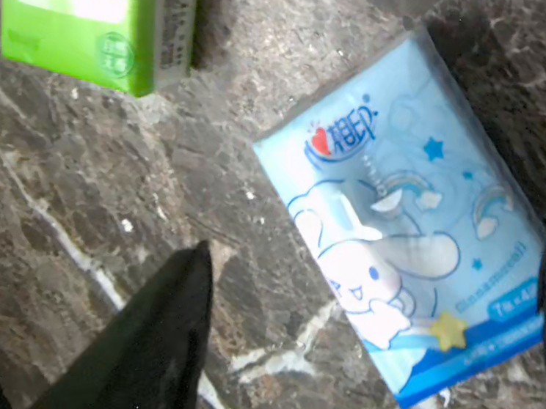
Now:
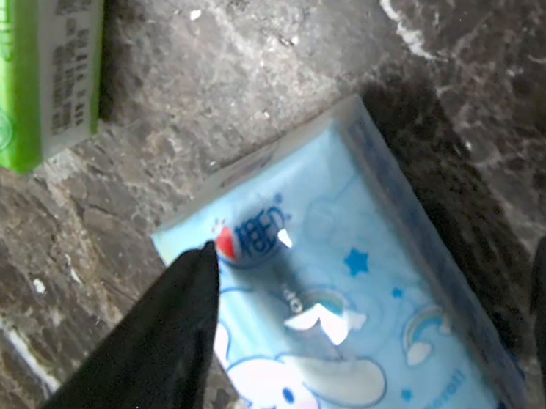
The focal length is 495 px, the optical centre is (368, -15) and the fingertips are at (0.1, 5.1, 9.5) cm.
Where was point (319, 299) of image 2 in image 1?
[401, 184]
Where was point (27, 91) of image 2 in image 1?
[147, 25]
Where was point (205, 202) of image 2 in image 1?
[300, 111]
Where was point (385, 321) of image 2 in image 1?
[458, 199]
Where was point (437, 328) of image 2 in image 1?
[502, 205]
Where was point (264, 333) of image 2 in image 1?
[353, 218]
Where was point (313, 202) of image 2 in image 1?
[396, 99]
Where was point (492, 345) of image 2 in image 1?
out of view
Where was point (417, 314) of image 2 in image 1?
[484, 193]
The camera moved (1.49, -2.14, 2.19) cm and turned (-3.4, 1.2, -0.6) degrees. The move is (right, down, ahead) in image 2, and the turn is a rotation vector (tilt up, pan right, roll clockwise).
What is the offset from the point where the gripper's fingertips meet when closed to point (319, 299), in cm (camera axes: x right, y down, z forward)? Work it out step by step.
In image 1: (401, 184)
Lens distortion: small
With the camera's turn undone = (401, 184) rotated by (3.4, -1.2, 0.6) degrees = (388, 151)
Shift in y = 151 - 299 = -148 px
Pixels from centre = 151 - (-15) = 166 px
Depth = (focal length × move down - pixels from centre × move ahead) / shift = (495 × (-2.14) - 166 × 2.19) / (-148) = (-1059.3 - 363.54) / (-148) = -1422.84 / (-148) = 9.6 cm
Right of the camera ≈ -1.0 cm
Down from the camera ≈ 5.7 cm
Offset = (right, down, depth) - fingertips = (-1.0, 5.7, 9.6) - (0.1, 5.1, 9.5) = (-1.1, 0.6, 0.1) cm
Would the fingertips close on that exact spot? yes
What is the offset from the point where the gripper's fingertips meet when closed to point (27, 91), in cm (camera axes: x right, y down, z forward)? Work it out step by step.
In image 1: (147, 25)
Lens distortion: small
With the camera's turn undone = (147, 25) rotated by (3.4, -1.2, 0.6) degrees = (135, -7)
Shift in x = 135 - 27 = 108 px
Pixels from centre = 135 - 368 = -233 px
Depth = (focal length × move right - pixels from centre × move ahead) / shift = (495 × 1.49 - (-233) × 2.19) / 108 = (737.55 - (-510.27)) / 108 = 1247.82 / 108 = 11.6 cm
Right of the camera ≈ -8.0 cm
Down from the camera ≈ 2.3 cm
Offset = (right, down, depth) - fingertips = (-8.0, 2.3, 11.6) - (0.1, 5.1, 9.5) = (-8.1, -2.8, 2.1) cm
Would the fingertips close on that exact spot? no
